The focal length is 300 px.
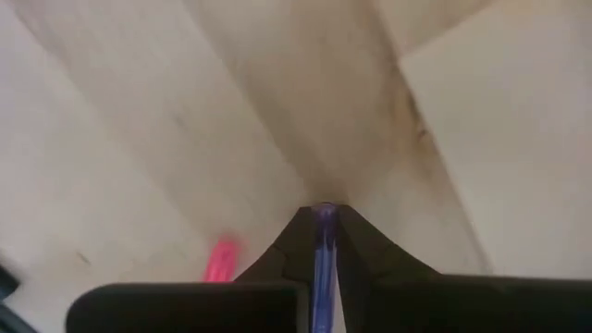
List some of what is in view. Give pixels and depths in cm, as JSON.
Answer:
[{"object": "blue marker", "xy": [323, 264], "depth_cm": 11.2}]

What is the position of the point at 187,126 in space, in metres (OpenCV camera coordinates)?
(-0.037, -0.015, 0.104)

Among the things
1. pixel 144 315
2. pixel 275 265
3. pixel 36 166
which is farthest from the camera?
pixel 36 166

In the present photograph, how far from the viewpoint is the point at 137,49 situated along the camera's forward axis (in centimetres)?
9.5

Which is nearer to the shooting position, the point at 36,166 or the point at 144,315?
the point at 144,315

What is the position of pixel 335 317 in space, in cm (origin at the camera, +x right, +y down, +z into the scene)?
(1.8, 6.3, 12.7)

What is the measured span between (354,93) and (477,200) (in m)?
0.06

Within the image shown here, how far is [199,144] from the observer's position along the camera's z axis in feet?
0.35

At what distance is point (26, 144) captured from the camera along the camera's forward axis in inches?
4.28

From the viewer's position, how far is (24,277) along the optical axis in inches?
5.22

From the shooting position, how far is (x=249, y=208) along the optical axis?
11.5cm

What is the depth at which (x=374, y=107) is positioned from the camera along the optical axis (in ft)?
0.33

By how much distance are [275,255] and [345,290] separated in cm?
2.9

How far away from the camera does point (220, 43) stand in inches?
3.68

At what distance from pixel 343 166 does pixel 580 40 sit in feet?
0.26

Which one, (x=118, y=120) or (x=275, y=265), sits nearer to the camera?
(x=275, y=265)

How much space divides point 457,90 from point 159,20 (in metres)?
0.10

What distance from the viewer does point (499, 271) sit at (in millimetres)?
122
